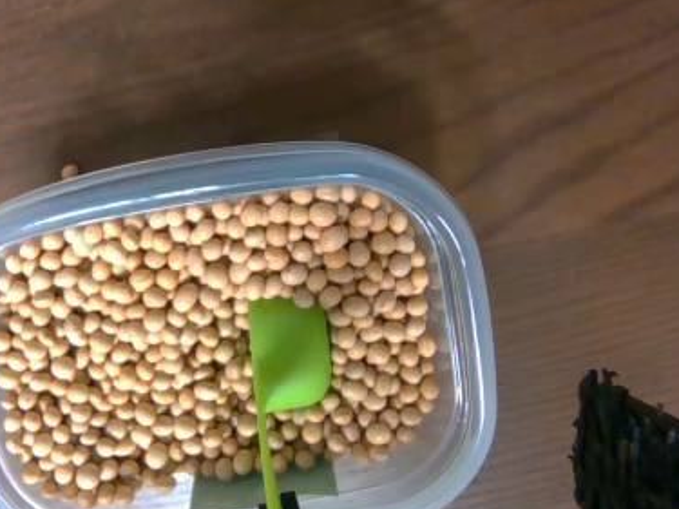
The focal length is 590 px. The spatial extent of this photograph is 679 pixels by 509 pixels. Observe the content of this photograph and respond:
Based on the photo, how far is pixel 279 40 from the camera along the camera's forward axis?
0.210m

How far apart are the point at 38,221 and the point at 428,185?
4.20 inches

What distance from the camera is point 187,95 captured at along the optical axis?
0.693 ft

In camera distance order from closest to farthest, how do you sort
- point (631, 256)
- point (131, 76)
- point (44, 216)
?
1. point (44, 216)
2. point (131, 76)
3. point (631, 256)

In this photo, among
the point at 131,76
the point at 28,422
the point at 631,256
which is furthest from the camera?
the point at 631,256

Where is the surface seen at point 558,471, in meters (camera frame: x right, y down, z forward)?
(0.093, 0.093, 0.267)

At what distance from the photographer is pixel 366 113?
0.220 meters

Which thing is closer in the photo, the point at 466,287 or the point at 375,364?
the point at 466,287

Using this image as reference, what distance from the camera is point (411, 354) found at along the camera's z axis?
18.9 centimetres

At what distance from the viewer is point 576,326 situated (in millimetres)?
250

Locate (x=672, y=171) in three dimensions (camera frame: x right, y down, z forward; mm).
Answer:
(124, -31, 237)

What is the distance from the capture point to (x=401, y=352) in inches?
7.45

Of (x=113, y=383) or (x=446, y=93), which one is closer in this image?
(x=113, y=383)

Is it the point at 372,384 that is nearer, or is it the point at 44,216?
the point at 44,216

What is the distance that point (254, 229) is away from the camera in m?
0.175

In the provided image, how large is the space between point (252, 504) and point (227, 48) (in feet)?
0.519

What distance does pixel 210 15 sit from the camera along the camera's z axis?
20.5cm

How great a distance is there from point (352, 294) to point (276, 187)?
4.3cm

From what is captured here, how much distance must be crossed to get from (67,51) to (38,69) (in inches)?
0.51

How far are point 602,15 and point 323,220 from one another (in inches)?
5.18

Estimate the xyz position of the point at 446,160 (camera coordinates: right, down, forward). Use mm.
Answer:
(39, -35, 227)

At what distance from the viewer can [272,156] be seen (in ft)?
0.513

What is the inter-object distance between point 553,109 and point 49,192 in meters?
0.178
